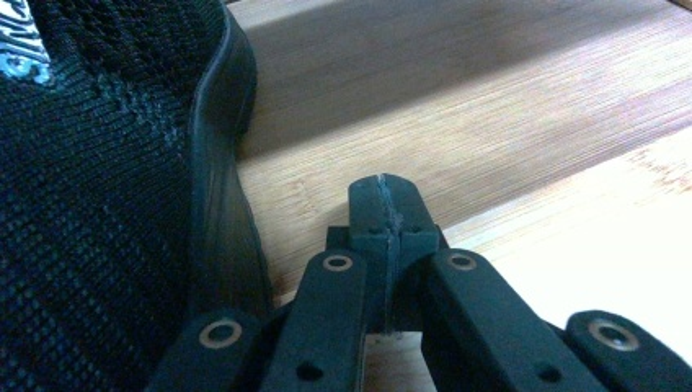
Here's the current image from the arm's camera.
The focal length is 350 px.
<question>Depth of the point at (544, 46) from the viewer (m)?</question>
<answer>Approx. 0.159m</answer>
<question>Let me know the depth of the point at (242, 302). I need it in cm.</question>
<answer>Approx. 7.9cm</answer>
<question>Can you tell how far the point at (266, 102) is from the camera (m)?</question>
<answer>Approx. 0.156m</answer>
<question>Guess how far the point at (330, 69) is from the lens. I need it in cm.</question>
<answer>Approx. 16.5cm</answer>
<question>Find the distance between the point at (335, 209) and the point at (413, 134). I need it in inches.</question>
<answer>Approx. 1.7in</answer>
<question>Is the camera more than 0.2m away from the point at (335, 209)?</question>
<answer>No</answer>
